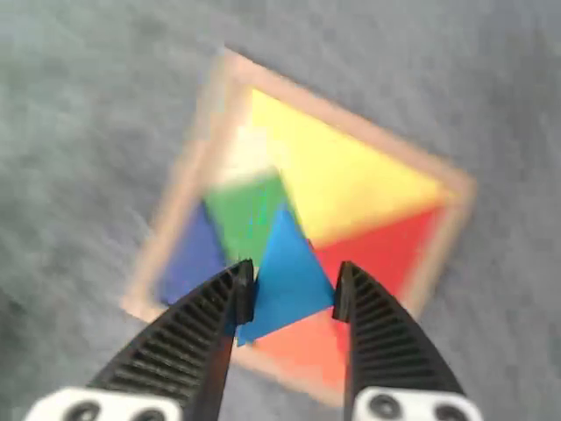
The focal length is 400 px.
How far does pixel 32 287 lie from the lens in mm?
187

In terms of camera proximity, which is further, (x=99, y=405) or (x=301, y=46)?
(x=301, y=46)

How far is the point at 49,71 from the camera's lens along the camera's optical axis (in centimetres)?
17.9

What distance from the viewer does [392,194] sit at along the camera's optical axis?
18.5cm

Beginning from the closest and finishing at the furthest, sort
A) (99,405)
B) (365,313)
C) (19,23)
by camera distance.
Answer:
(99,405)
(365,313)
(19,23)

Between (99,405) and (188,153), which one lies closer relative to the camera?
(99,405)

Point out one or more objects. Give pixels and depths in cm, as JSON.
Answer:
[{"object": "tray", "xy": [179, 189], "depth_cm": 18.6}, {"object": "light blue triangle", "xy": [284, 281], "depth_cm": 12.8}, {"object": "yellow triangle", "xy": [343, 175], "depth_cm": 18.4}]

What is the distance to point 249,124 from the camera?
184 mm

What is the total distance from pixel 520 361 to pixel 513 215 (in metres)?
0.075

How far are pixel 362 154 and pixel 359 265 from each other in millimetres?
51

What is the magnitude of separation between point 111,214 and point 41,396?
0.095m

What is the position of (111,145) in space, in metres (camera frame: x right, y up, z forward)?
(-0.075, 0.028, 0.183)

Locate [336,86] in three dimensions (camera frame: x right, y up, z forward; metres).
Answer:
(0.028, 0.056, 0.185)

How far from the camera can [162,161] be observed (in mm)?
185

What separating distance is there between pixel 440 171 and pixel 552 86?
0.225 ft

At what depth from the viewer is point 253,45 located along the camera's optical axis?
18.2 cm

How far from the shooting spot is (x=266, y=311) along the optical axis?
12.8 centimetres

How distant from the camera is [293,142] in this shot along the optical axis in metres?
0.183
